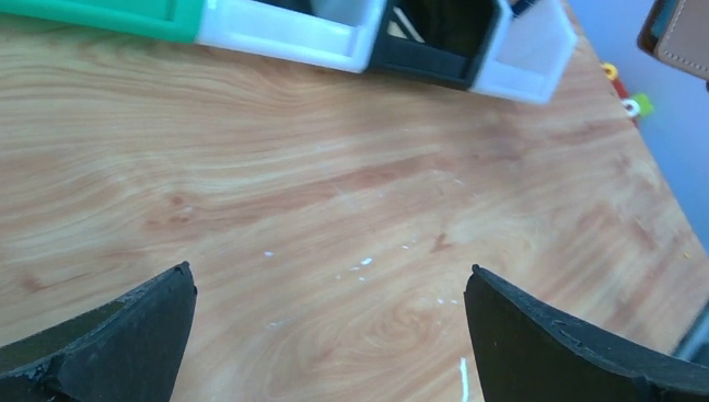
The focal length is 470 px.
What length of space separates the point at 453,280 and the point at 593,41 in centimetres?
60.4

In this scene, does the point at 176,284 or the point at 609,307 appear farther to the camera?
the point at 609,307

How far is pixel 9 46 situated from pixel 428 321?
0.940ft

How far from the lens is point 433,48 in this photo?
0.373 metres

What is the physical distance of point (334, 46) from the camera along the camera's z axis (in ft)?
1.036

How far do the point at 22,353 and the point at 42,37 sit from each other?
0.736 feet

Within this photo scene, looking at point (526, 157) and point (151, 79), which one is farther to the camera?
point (526, 157)

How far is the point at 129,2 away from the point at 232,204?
0.377 ft

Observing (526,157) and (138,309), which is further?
(526,157)

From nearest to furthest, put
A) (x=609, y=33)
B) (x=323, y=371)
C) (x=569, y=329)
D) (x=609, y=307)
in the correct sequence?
(x=569, y=329)
(x=323, y=371)
(x=609, y=307)
(x=609, y=33)

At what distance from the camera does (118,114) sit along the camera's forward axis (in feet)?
0.816

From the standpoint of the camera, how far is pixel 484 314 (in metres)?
0.131

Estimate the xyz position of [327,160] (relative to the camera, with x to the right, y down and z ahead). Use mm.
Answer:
(-19, -27, 323)

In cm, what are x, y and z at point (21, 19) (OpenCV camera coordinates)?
(-17.1, -9.4, 23.7)

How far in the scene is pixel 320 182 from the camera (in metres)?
0.312

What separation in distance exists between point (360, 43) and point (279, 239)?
0.146 metres

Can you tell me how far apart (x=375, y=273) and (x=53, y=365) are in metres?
0.246

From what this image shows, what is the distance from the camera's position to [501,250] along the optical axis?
0.398 m

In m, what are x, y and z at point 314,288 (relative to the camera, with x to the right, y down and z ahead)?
(-0.024, 0.052, 0.278)

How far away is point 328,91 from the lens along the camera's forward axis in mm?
351

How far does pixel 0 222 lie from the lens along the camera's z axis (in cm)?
19.7

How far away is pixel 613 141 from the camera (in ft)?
2.070

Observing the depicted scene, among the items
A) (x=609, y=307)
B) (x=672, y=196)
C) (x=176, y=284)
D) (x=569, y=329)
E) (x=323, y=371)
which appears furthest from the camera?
(x=672, y=196)
